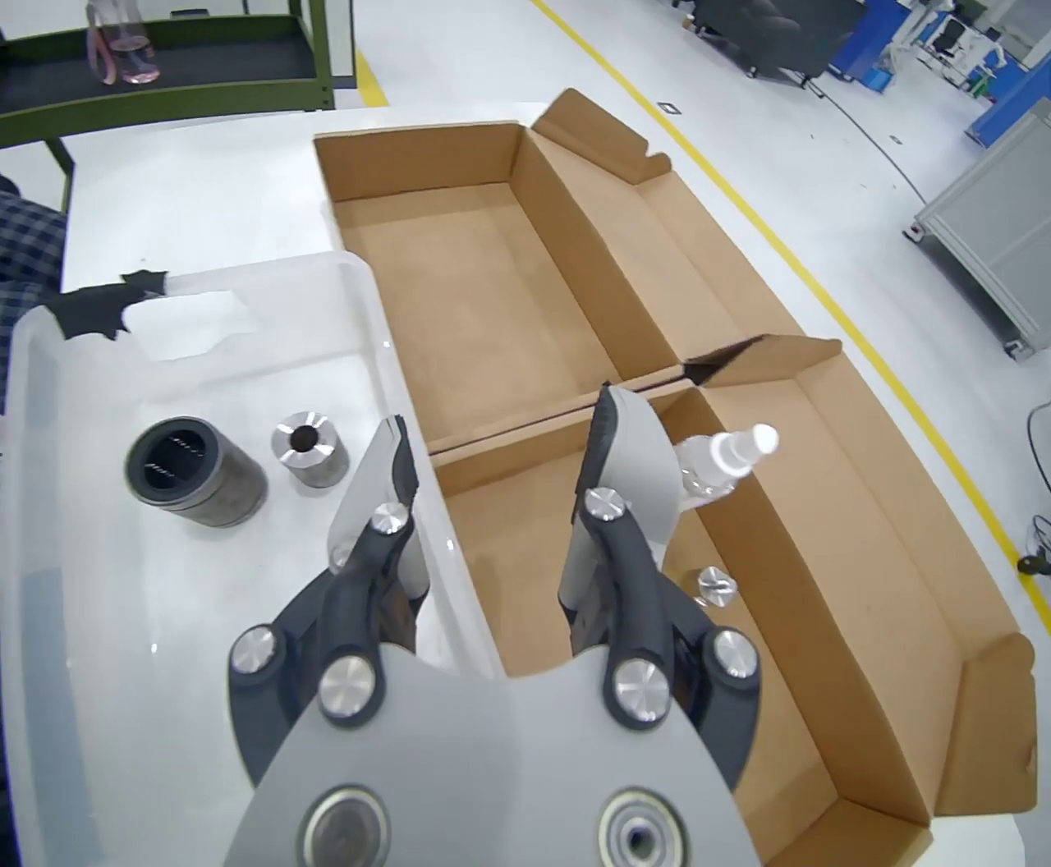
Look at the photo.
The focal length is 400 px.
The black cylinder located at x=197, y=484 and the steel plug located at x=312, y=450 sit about 0.06 meters from each other.
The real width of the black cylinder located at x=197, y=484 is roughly 0.05 meters.
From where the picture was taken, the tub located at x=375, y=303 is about 0.25 meters away.
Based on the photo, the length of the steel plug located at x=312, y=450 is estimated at 0.06 meters.
